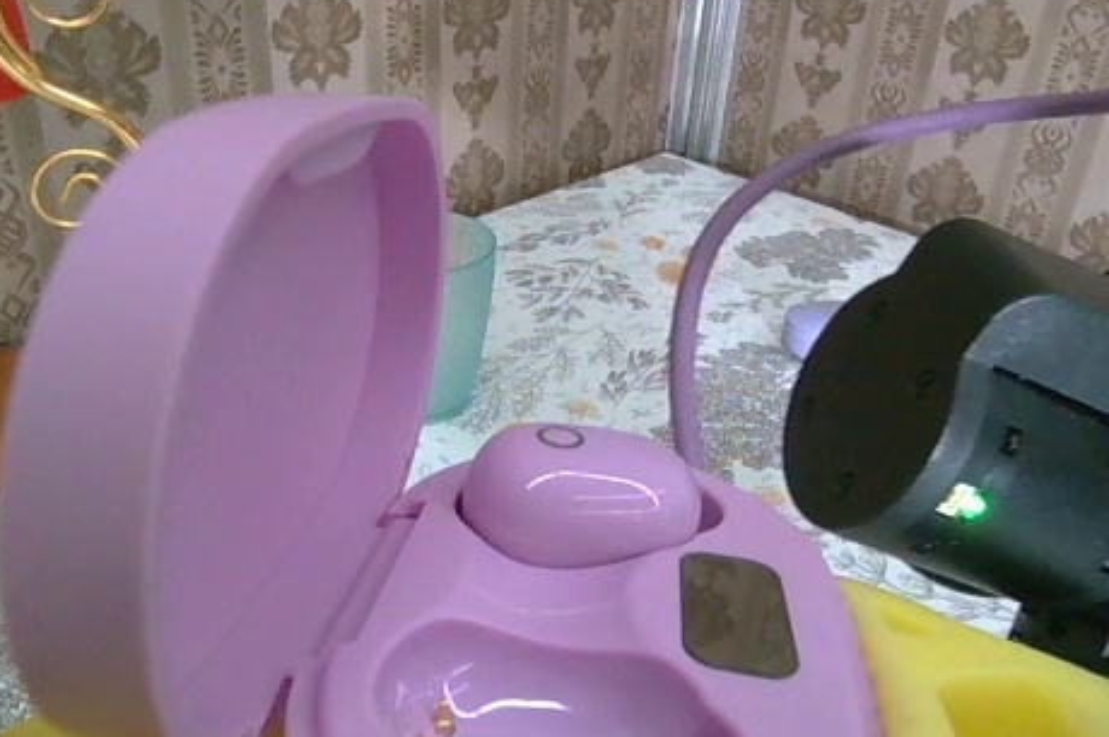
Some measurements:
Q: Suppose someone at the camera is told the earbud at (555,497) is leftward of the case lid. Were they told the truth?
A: no
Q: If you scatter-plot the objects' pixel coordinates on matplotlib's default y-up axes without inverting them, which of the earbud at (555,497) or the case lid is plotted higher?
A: the earbud
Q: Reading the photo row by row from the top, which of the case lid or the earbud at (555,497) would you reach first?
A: the case lid
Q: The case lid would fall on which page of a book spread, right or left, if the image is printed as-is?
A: left
